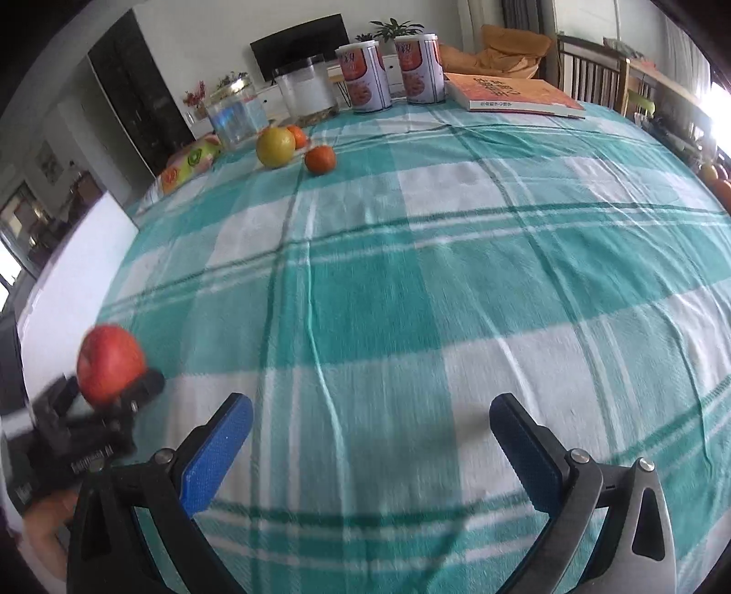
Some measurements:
1. What distance separates the spot at pixel (x=140, y=293) from the spot at pixel (x=359, y=178) (mm)?
261 mm
2. depth check: the spot at pixel (x=530, y=293) vs the spot at pixel (x=359, y=178), which is farther
The spot at pixel (x=359, y=178)
3. Of the two, the spot at pixel (x=263, y=118) and the spot at pixel (x=317, y=292), which one is farther back?
The spot at pixel (x=263, y=118)
